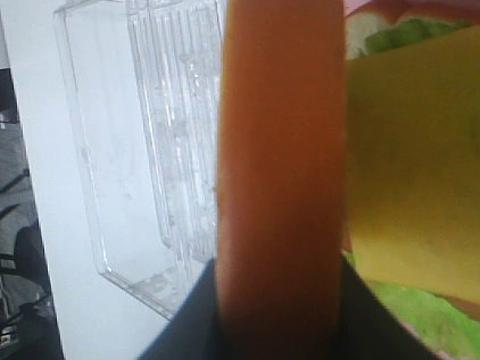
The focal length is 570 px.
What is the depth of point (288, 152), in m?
0.079
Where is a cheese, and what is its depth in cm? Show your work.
Position in the image: (464, 200)
Edges: (437, 39), (479, 302)
Size in the image = √((479 - 437)² + (302 - 39)²) = 266 px
Actual size ≈ 7.7 cm
Distance from the camera = focal length · actual size / size in the image = 570 · 7.7 / 266 = 16.5 cm
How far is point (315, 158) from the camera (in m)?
0.079
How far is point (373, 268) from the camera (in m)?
0.196
